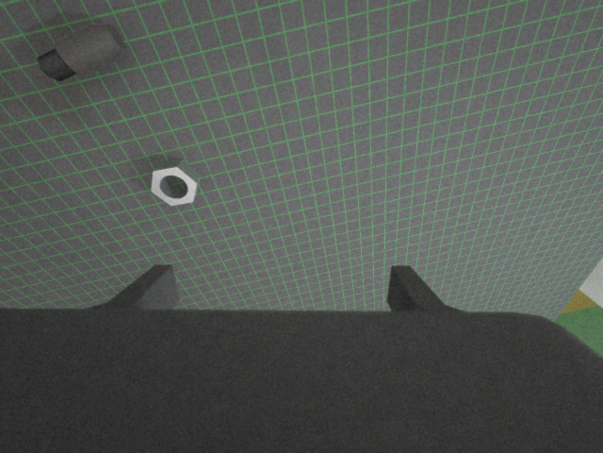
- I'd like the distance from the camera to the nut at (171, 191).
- About 17.4 cm
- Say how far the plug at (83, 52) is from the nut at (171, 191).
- About 8.0 cm
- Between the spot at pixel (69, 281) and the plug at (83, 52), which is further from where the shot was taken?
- The spot at pixel (69, 281)
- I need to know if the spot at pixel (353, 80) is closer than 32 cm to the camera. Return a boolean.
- True
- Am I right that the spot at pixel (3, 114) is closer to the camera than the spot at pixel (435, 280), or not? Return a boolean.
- True
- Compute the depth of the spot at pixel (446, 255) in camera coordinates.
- About 26.1 cm
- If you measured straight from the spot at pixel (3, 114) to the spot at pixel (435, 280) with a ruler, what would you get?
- About 36.6 cm
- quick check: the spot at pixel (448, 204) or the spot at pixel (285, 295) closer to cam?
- The spot at pixel (448, 204)
